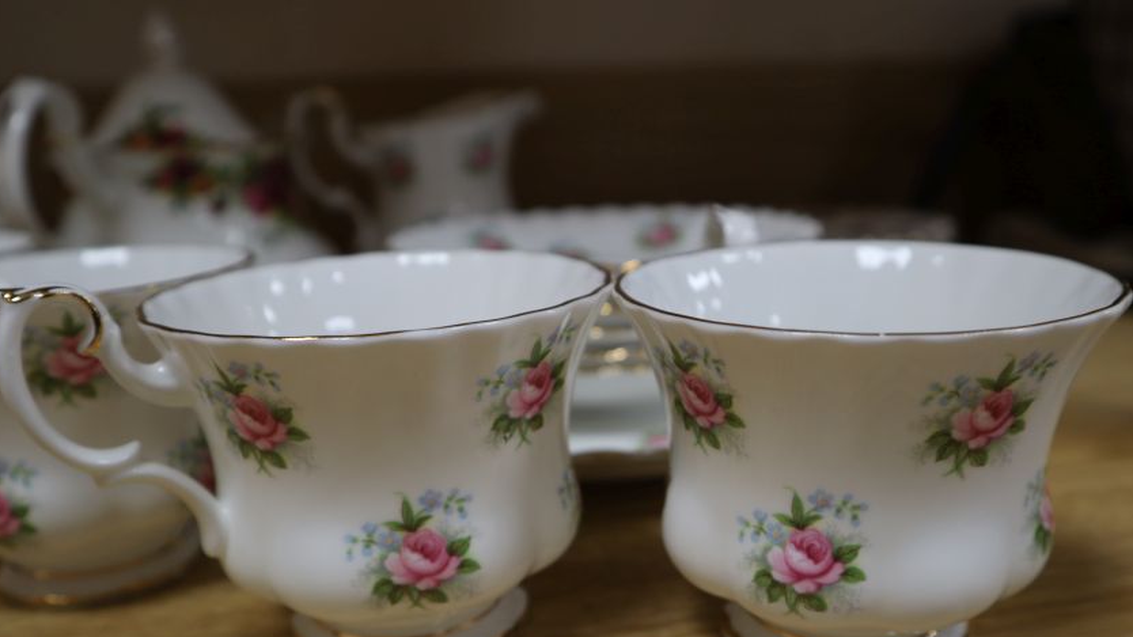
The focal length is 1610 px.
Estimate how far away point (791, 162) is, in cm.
90.5
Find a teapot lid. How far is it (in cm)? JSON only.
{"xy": [169, 101], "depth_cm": 69.1}
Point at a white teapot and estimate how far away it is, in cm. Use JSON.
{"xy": [148, 163], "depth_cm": 68.5}
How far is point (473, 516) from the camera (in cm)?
49.0
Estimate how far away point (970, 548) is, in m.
0.471
